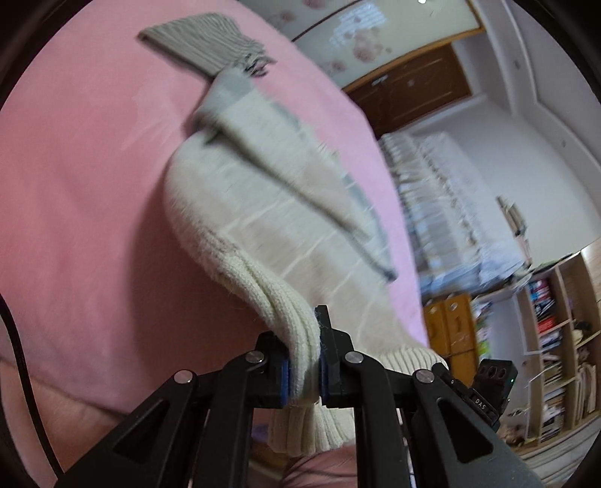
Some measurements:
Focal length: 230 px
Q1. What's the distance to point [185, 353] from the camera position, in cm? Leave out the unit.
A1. 14.1

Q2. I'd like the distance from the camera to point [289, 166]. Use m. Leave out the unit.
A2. 0.299

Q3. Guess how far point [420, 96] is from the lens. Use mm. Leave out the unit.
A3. 2195

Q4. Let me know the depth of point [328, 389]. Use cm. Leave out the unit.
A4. 6.5

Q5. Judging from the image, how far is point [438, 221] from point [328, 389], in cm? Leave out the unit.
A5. 147.9

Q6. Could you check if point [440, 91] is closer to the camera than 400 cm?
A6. Yes.

